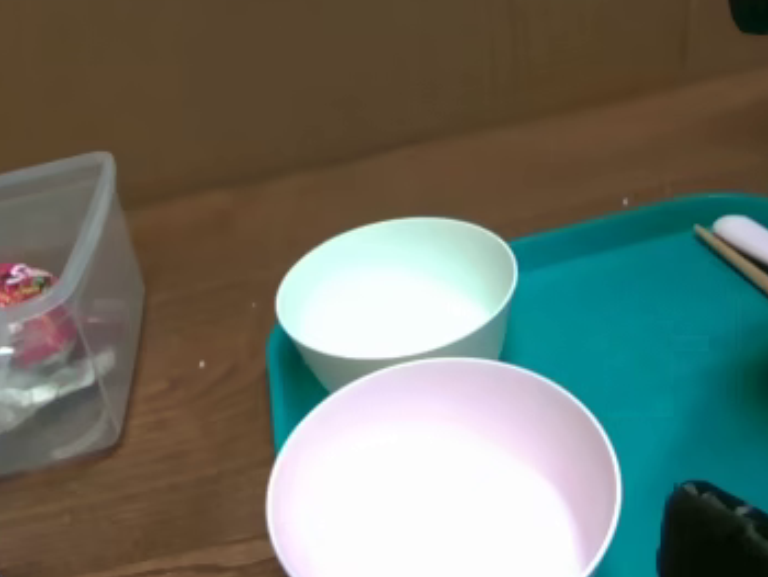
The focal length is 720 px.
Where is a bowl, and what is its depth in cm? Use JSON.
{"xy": [442, 503], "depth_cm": 27.7}
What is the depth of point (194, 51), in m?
0.572
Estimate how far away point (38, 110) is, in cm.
58.8
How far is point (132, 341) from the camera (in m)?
0.422
